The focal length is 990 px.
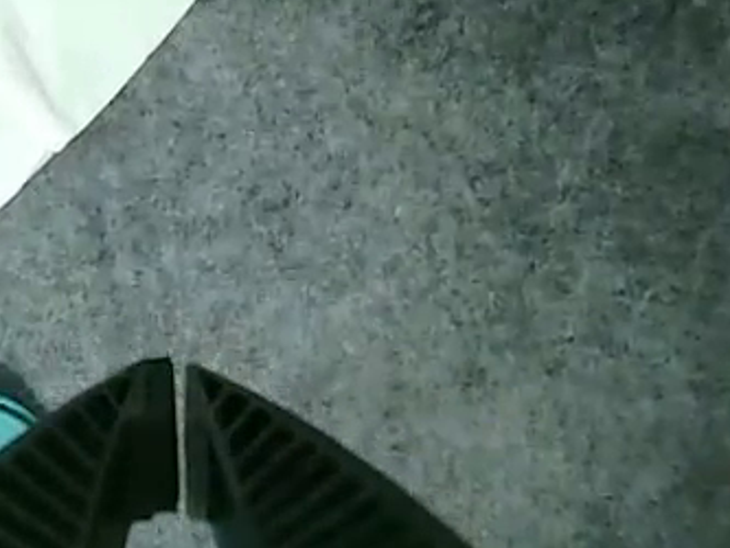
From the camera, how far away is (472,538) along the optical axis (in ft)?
0.886

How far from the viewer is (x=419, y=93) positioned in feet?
0.713

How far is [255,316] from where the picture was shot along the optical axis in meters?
0.237

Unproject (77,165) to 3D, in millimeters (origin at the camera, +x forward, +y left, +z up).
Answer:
(216, 64, 24)

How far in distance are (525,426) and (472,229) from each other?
0.055m

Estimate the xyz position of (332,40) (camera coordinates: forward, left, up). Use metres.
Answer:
(0.210, 0.007, 0.049)

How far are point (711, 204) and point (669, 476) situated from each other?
7.3 cm

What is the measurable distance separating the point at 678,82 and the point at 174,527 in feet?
0.511

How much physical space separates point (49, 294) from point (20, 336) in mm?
13

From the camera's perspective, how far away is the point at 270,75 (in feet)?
0.696

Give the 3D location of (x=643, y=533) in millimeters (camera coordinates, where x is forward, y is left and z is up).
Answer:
(275, -70, -66)

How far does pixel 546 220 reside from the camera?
23.4 cm

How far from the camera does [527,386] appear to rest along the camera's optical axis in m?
0.252

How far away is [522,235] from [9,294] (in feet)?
0.392

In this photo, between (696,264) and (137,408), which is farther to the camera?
(696,264)

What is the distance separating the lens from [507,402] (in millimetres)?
254

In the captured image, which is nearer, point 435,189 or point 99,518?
point 99,518

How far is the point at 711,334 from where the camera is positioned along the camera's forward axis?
0.823 ft

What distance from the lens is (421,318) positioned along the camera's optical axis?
9.50 inches

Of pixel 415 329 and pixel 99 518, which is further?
pixel 415 329

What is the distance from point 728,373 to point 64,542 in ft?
0.651
